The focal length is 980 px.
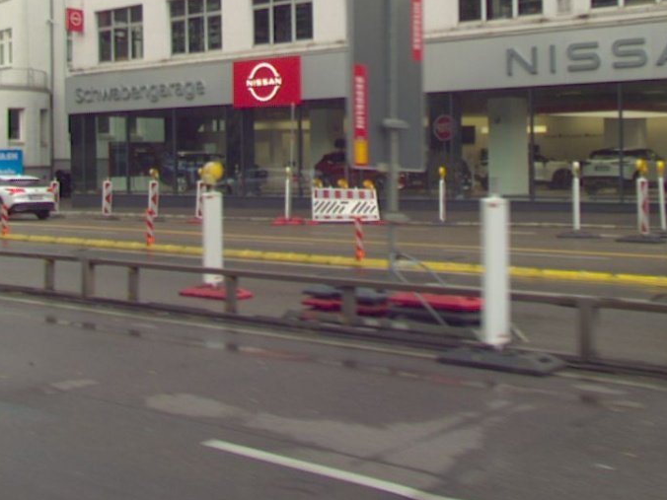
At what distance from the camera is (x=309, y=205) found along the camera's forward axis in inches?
1360

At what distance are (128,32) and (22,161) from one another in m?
9.91

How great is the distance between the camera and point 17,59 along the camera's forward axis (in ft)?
169

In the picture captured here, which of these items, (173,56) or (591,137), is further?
(591,137)

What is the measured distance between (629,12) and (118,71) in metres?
20.6

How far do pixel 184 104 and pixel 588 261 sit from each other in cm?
2442

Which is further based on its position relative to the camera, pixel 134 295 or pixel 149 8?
pixel 149 8

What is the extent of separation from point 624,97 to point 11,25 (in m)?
36.1

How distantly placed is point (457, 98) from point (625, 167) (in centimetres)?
648

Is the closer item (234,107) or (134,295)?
(134,295)

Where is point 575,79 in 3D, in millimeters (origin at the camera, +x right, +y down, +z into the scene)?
(6938, -4808, 28726)

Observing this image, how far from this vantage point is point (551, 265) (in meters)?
15.2

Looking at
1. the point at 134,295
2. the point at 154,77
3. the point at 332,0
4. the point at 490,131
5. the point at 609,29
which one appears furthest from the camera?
the point at 490,131

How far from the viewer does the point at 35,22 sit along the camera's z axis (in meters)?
50.9

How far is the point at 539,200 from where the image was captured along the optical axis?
98.0 feet

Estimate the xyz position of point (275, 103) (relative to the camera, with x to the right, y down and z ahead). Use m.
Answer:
(-2.10, -5.05, 34.65)

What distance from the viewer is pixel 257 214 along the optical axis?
3516 cm

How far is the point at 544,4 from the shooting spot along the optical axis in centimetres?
2929

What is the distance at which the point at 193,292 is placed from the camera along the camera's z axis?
39.5ft

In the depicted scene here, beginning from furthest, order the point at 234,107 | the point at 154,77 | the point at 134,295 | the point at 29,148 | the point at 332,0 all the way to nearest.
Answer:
the point at 29,148, the point at 154,77, the point at 234,107, the point at 332,0, the point at 134,295

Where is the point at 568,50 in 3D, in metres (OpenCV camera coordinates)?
(6.76, -5.63, 28.76)

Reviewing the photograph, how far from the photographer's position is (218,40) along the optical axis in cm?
3737

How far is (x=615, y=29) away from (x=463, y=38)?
4752 mm
